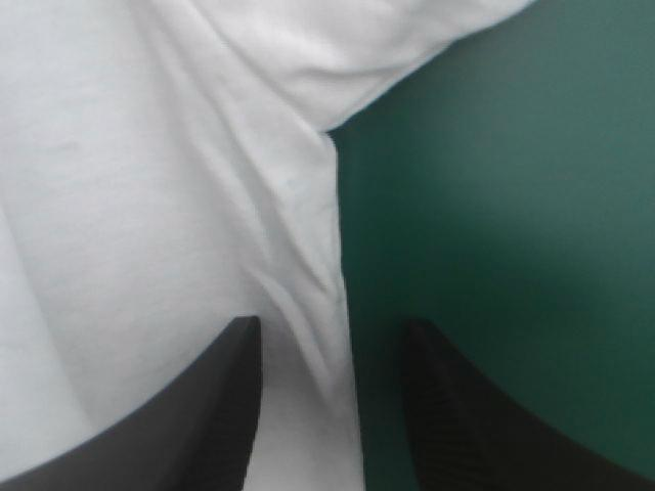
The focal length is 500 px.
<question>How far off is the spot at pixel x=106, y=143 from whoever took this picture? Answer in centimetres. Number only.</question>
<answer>11.1</answer>
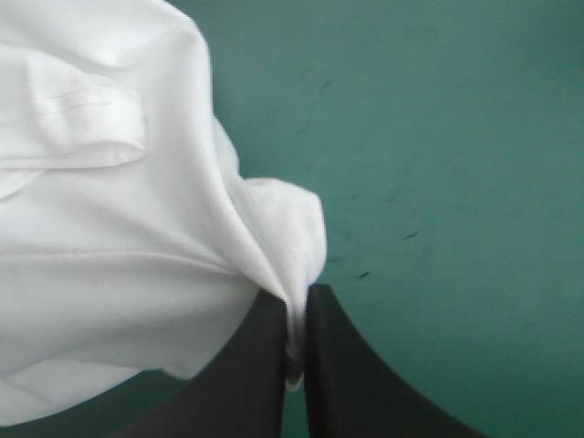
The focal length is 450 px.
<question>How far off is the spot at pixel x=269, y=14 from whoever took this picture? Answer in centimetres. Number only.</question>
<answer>22.6</answer>
